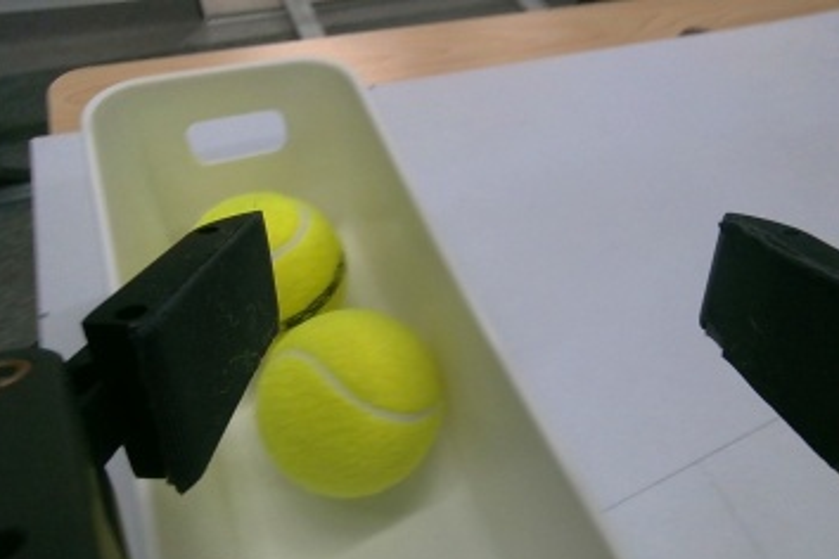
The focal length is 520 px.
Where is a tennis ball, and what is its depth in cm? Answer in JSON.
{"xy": [351, 389], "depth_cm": 17.4}
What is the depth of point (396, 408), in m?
0.177
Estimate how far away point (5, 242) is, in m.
1.027
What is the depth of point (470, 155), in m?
0.333
